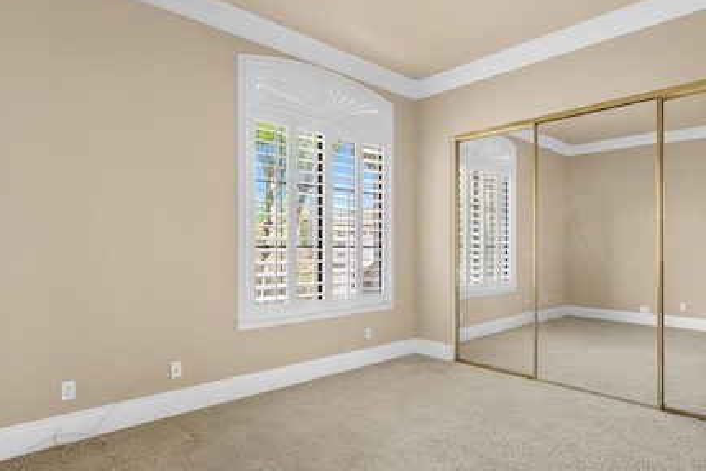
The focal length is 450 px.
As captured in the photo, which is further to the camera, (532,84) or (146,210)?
(532,84)

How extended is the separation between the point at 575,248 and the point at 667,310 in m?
0.83

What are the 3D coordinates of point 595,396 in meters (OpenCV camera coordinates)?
(1.92, 1.29, 3.59)

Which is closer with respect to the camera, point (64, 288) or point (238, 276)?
point (64, 288)

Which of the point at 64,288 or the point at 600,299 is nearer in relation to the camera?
the point at 64,288

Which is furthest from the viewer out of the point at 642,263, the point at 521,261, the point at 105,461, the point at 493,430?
the point at 521,261

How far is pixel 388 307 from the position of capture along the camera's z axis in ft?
15.1

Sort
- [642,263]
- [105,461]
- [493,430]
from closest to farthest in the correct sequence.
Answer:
[105,461] < [493,430] < [642,263]

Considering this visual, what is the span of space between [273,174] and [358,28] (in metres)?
1.37

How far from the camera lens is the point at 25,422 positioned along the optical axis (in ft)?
7.94

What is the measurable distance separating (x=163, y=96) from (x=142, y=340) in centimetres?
165

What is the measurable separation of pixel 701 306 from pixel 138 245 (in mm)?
3950

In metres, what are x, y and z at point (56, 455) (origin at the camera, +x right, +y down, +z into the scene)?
(-1.66, 1.24, 2.41)

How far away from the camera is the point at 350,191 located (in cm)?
424

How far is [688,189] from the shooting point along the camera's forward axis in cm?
332

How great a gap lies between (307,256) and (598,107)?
262cm

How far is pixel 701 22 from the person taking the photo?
319 centimetres

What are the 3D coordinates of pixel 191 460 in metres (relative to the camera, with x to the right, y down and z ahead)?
(-0.90, 1.25, 2.42)

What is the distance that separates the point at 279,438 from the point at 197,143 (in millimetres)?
2087

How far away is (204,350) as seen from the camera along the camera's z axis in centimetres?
320

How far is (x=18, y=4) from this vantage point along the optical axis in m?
2.51

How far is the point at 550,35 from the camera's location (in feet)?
12.6

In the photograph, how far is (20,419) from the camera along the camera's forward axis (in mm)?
2407
